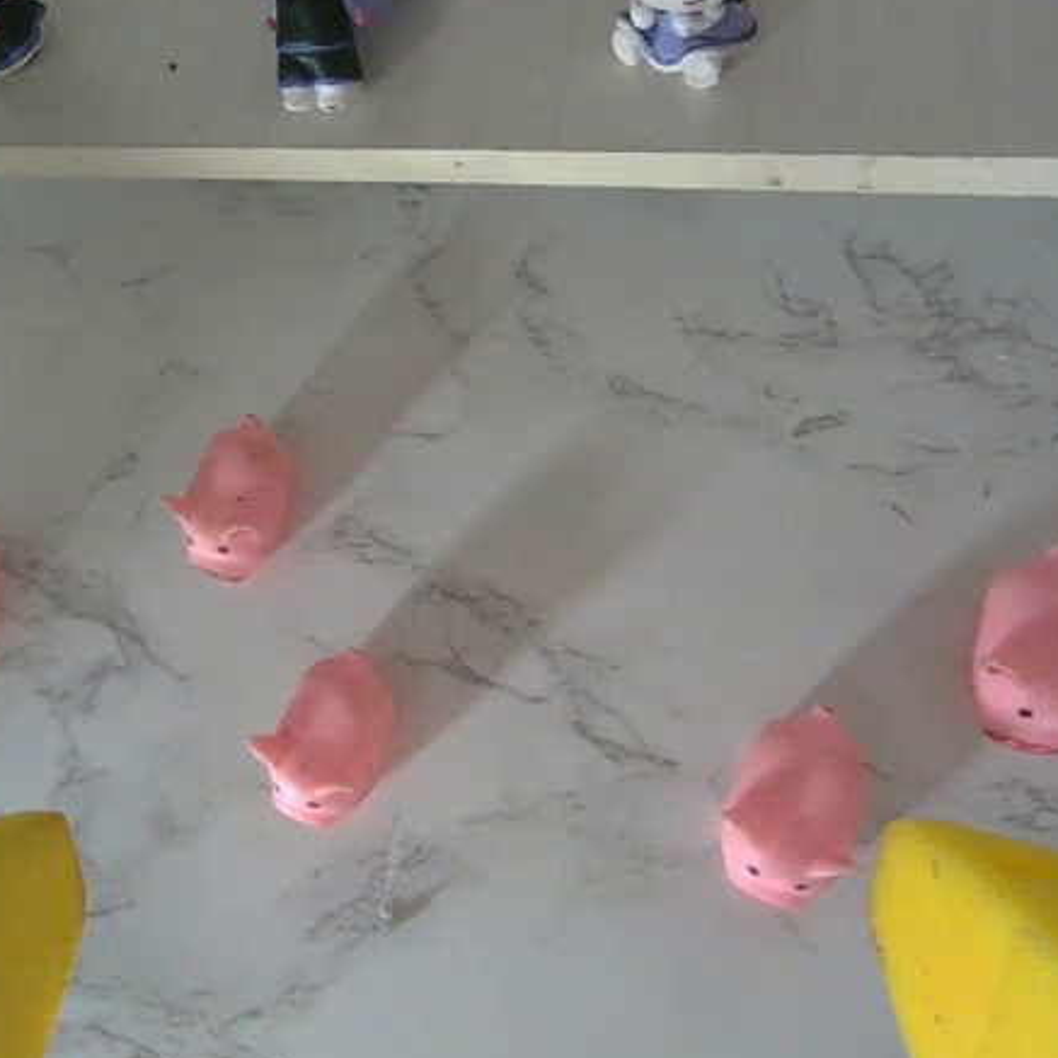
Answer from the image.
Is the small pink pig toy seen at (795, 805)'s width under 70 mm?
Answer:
yes
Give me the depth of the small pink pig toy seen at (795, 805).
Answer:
~226 mm
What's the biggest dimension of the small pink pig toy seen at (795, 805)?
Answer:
~48 mm
